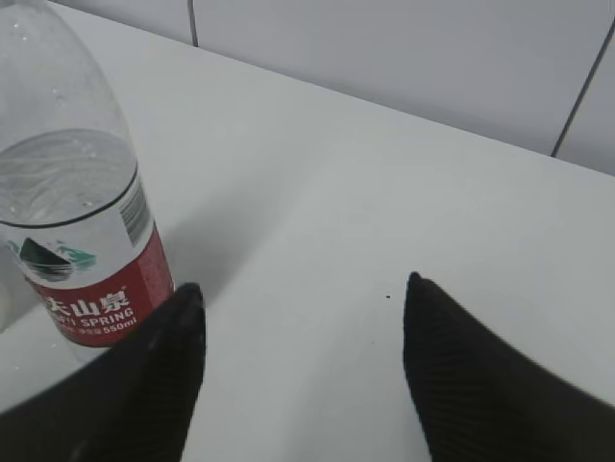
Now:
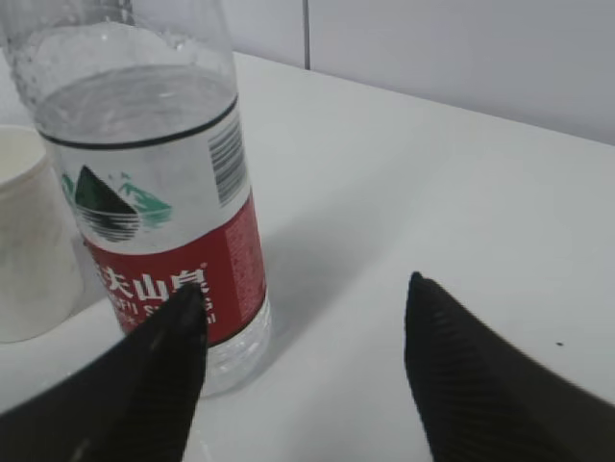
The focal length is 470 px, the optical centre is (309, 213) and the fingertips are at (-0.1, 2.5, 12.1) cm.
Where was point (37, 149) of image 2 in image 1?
out of view
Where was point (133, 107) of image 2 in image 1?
[55, 190]
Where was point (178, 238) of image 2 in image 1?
[103, 274]
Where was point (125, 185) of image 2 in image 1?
[60, 247]
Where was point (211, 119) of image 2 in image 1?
[120, 194]
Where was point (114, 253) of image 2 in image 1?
[54, 289]
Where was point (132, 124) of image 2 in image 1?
[57, 205]
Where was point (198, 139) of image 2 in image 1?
[112, 209]
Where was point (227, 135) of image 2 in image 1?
[132, 198]
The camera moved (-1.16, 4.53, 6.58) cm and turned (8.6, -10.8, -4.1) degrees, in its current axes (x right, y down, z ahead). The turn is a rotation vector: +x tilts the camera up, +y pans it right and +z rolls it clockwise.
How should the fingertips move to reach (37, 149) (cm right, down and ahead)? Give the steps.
Same point in image 1: out of view, so can't triangulate
Depth by eye ≈ 21.3 cm
Right of the camera = (x - centre x) × depth / focal length = (37 - 309) × 21.3 / 470 = -12.3 cm
Down from the camera = (y - centre y) × depth / focal length = (149 - 213) × 21.3 / 470 = -2.9 cm
Offset = (right, down, depth) - fingertips = (-12.3, -2.9, 21.3) - (-0.1, 2.5, 12.1) = (-12.2, -5.4, 9.2) cm
Would closing now pinch that exact spot? no
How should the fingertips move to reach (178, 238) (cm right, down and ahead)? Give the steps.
Same point in image 1: (103, 274)
Lens distortion: small
Without the rotation = (103, 274) rotated by (-8.6, 10.8, 4.1) degrees = (191, 330)
Shift in y = 330 - 238 = 92 px
Pixels from centre = 330 - 213 = 117 px
Depth = (focal length × move down - pixels from centre × move ahead) / shift = (470 × 4.53 - 117 × 6.58) / 92 = (2129.1 - 769.86) / 92 = 1359.24 / 92 = 14.8 cm
Right of the camera = (x - centre x) × depth / focal length = (178 - 309) × 14.8 / 470 = -4.1 cm
Down from the camera = (y - centre y) × depth / focal length = (238 - 213) × 14.8 / 470 = 0.8 cm
Offset = (right, down, depth) - fingertips = (-4.1, 0.8, 14.8) - (-0.1, 2.5, 12.1) = (-4.0, -1.7, 2.7) cm
Would closing now pinch that exact spot? no
